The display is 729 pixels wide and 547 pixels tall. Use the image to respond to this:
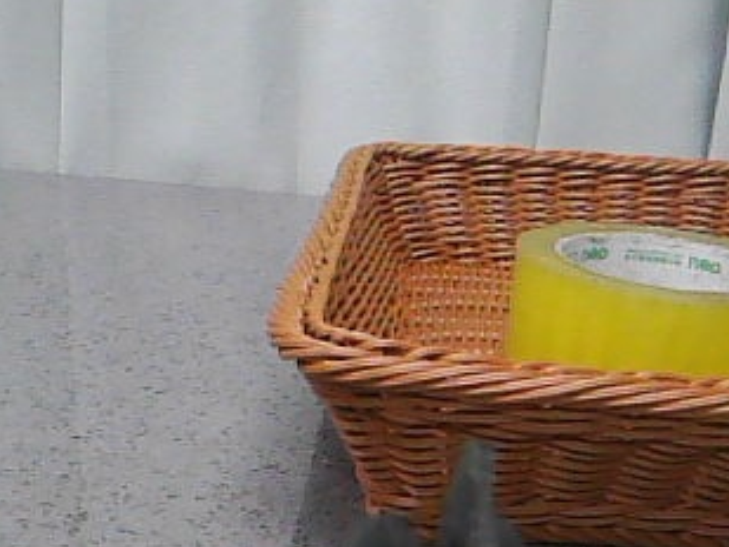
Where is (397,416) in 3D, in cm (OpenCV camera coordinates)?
(0.9, 3.8, 30.8)

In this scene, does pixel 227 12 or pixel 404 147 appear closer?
pixel 404 147

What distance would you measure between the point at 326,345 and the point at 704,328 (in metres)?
0.14

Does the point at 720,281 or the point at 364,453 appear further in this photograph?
the point at 720,281

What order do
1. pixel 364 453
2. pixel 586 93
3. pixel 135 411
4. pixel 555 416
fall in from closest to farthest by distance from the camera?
pixel 555 416, pixel 364 453, pixel 135 411, pixel 586 93

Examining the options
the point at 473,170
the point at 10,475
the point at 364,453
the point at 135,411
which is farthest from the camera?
the point at 473,170

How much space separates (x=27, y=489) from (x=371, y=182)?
0.26 meters

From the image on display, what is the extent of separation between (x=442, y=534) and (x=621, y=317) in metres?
0.27

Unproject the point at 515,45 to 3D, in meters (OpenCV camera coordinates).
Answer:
(0.098, -0.147, 0.753)

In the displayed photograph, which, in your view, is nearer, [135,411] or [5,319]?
[135,411]

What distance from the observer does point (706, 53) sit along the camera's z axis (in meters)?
0.75

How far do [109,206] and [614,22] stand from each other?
33.9 centimetres

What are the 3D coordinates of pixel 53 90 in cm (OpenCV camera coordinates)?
(-20.3, -11.9, 78.7)

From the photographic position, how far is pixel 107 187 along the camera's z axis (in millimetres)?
780

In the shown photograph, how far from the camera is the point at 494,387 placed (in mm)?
290

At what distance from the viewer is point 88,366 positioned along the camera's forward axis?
1.527ft

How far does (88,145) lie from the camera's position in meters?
0.80

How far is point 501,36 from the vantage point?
29.64 inches

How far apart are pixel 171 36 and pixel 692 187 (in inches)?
14.20

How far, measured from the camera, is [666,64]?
752mm

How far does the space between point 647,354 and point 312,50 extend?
0.45m

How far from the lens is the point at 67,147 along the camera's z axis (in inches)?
31.42

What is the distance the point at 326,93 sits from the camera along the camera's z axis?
780 millimetres
